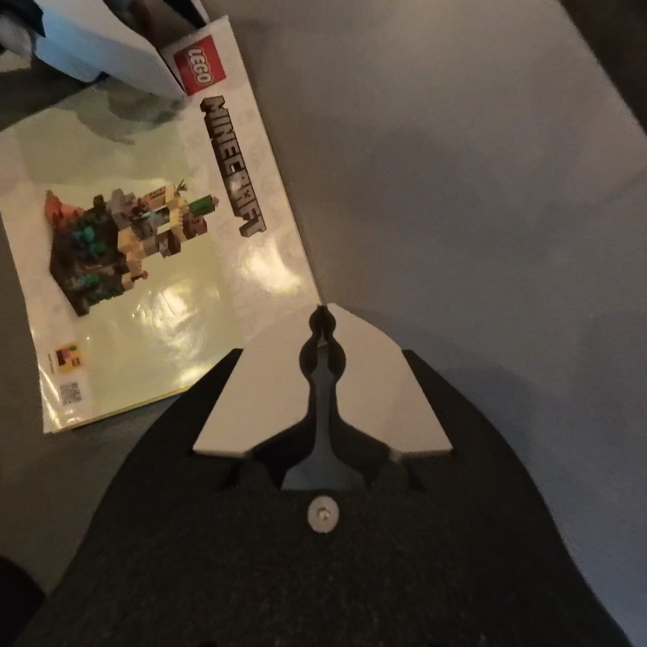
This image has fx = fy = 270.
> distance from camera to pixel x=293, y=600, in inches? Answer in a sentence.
Pixel x=293, y=600 appears at a camera distance of 1.6 inches.
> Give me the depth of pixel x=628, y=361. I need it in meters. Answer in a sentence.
From where the picture was taken, pixel x=628, y=361 is about 0.128 meters away.
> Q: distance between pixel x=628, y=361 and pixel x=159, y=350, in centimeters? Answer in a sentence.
The actual distance between pixel x=628, y=361 and pixel x=159, y=350 is close to 24.4 centimeters.
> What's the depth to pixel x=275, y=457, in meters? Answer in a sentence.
In camera coordinates, pixel x=275, y=457 has a depth of 0.068 meters.
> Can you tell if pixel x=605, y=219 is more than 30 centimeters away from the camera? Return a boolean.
false
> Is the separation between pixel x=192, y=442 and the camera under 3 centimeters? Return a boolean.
false
